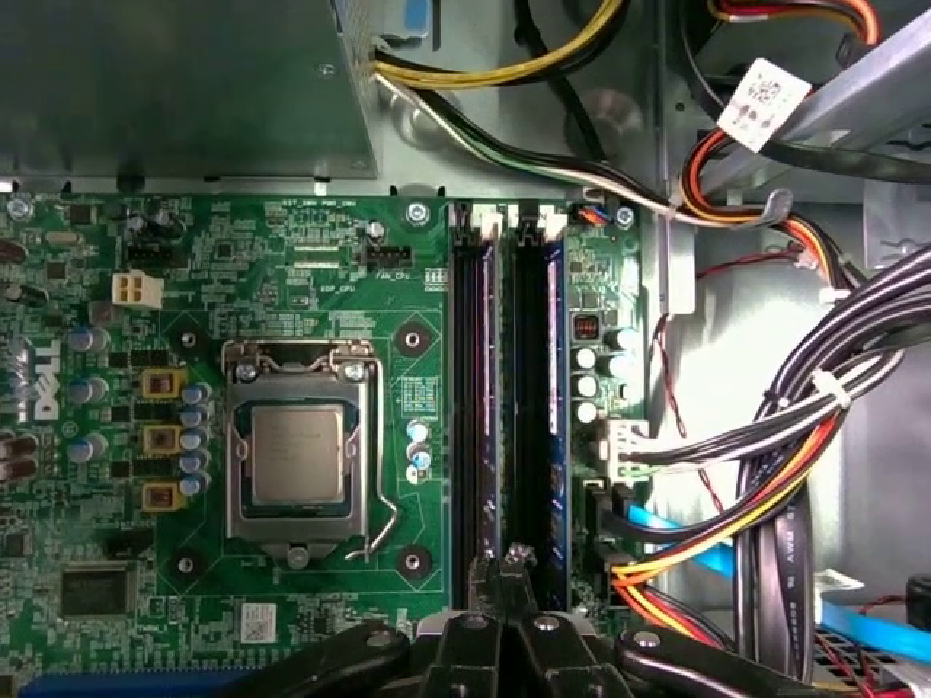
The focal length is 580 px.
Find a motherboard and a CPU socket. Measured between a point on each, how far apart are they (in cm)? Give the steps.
Motherboard: pixel (218, 293), depth ≈ 19.4 cm
CPU socket: pixel (298, 458), depth ≈ 18.8 cm
Difference across the image ≈ 6.2 cm
Depth difference = 19.4 - 18.8 = 0.6 cm
Total distance = sqrt(difference across the image^2 + depth difference^2) = sqrt(6.2^2 + 0.6^2) = 6.2 cm
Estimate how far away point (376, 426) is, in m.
0.194
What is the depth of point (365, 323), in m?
0.197
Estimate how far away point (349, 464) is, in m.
0.190
